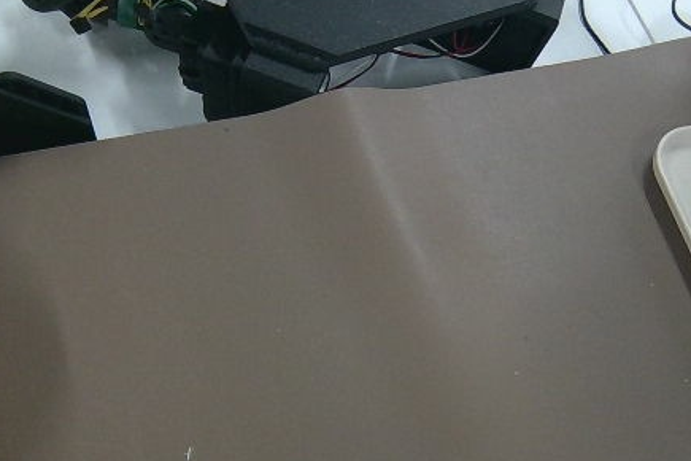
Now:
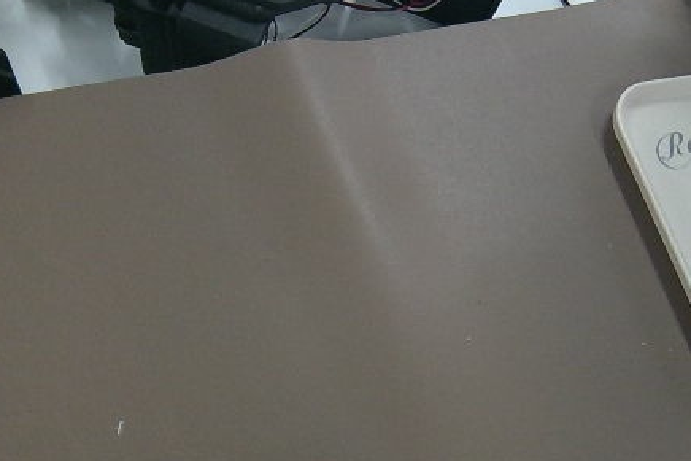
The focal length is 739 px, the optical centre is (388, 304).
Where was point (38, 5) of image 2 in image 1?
[106, 52]
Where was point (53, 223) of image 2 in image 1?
[127, 260]
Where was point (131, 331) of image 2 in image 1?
[199, 362]
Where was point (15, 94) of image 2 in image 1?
[91, 140]
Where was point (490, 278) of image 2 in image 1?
[536, 315]
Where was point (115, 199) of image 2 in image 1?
[184, 238]
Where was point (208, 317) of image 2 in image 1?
[271, 349]
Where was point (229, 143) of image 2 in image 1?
[290, 186]
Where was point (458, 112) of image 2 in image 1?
[504, 155]
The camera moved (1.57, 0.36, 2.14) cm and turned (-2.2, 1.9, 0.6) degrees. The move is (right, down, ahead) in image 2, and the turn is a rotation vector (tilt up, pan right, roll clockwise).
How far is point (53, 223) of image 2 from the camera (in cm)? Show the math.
Match in image 1: (127, 260)
Lens distortion: small
With the camera's turn undone = (127, 260) rotated by (2.2, -1.9, -0.6) degrees = (98, 234)
Disparity in x = 98 − 53 = 45 px
Pixels from centre = 98 − 388 = -290 px
Depth = (focal length × move right − pixels from centre × move ahead) / disparity = (739 × 1.57 − (-290) × 2.14) / 45 = (1160.23 − (-620.6)) / 45 = 1780.83 / 45 = 39.6 cm
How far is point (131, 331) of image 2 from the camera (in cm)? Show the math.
Match in image 1: (199, 362)
Lens distortion: small
With the camera's turn undone = (199, 362) rotated by (2.2, -1.9, -0.6) degrees = (174, 336)
Disparity in x = 174 − 131 = 43 px
Pixels from centre = 174 − 388 = -214 px
Depth = (focal length × move right − pixels from centre × move ahead) / disparity = (739 × 1.57 − (-214) × 2.14) / 43 = (1160.23 − (-457.96)) / 43 = 1618.19 / 43 = 37.6 cm
